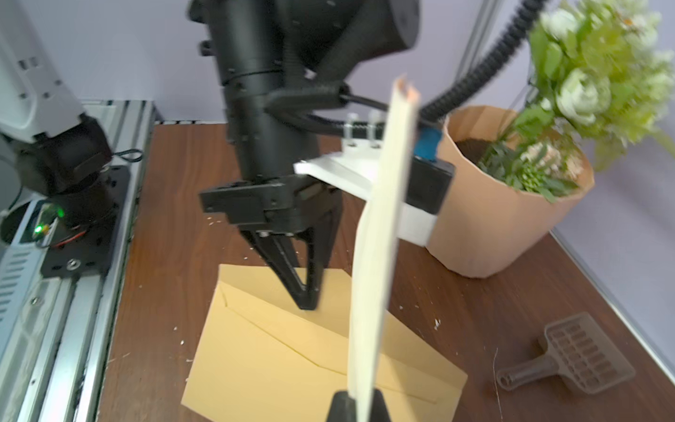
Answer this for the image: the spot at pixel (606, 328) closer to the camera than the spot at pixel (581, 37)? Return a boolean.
false
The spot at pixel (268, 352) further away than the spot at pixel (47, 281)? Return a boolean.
false
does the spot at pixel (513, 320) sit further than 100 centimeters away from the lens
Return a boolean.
false
